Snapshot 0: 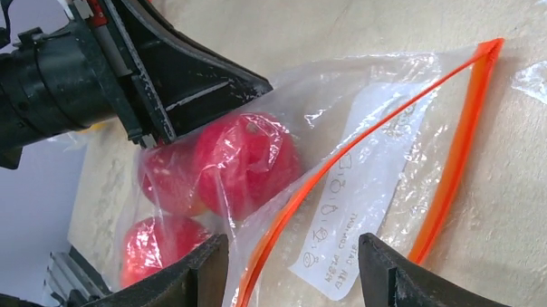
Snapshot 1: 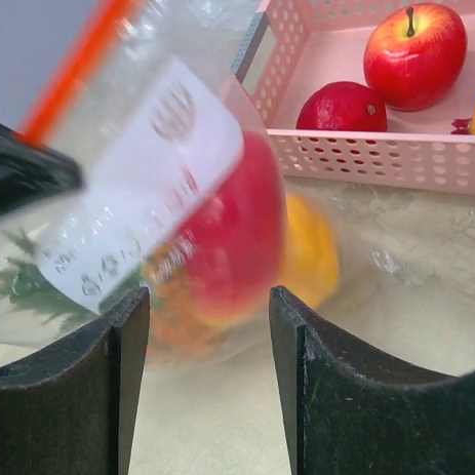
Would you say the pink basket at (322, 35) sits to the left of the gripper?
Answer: No.
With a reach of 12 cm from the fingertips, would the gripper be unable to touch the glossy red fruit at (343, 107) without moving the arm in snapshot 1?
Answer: Yes.
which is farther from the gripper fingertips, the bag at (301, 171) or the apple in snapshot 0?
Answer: apple
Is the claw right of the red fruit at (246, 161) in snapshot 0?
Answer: Yes.
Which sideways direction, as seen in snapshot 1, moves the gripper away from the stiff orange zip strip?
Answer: right
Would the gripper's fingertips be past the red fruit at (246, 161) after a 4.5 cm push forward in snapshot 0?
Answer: No.
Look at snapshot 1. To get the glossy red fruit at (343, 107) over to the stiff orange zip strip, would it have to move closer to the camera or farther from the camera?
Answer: closer
